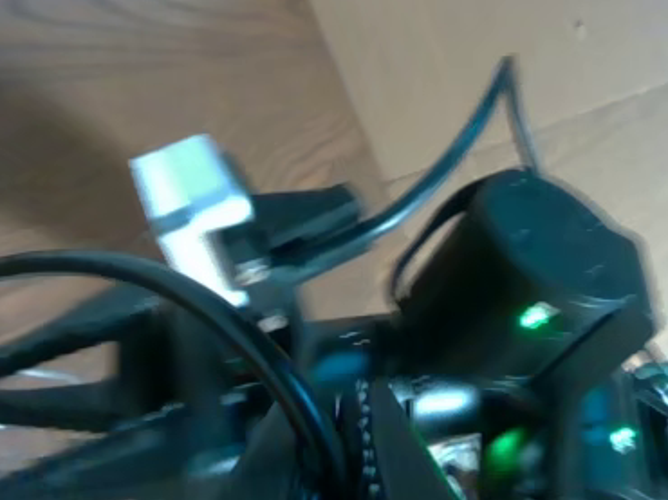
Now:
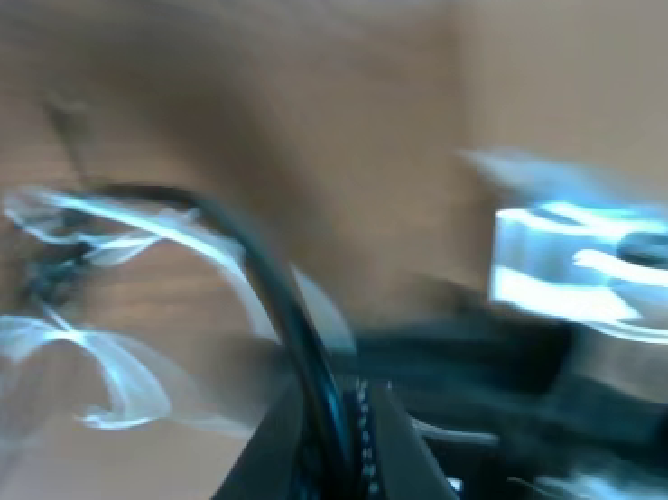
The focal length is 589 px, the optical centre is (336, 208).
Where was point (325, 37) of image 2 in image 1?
[157, 29]
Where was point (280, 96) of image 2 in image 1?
[123, 101]
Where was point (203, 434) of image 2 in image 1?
hidden
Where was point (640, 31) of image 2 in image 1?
out of view
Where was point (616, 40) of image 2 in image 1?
out of view
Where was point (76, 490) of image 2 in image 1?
out of view
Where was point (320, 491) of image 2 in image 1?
on the gripper
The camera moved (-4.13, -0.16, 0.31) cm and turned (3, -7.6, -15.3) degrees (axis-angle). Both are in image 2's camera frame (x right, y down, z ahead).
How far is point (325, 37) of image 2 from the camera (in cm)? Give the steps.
Match in image 1: (157, 29)
Lens distortion: small
Corrected for the turn = (157, 29) rotated by (-3, 7.6, 15.3) degrees = (287, 37)
Disparity in x = 287 - 325 = -38 px
Pixels from centre = 287 - 336 = -49 px
Depth = (focal length * move right - pixels from centre * move ahead) / disparity = (589 * (-4.13) - (-49) * 0.31) / (-38) = (-2432.57 - (-15.19)) / (-38) = -2417.38 / (-38) = 63.6 cm
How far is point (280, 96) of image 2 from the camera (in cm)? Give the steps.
Match in image 1: (123, 101)
Lens distortion: small
Corrected for the turn = (123, 101) rotated by (-3, 7.6, 15.3) degrees = (238, 96)
Disparity in x = 238 - 280 = -42 px
Pixels from centre = 238 - 336 = -98 px
Depth = (focal length * move right - pixels from centre * move ahead) / disparity = (589 * (-4.13) - (-98) * 0.31) / (-42) = (-2432.57 - (-30.38)) / (-42) = -2402.19 / (-42) = 57.2 cm
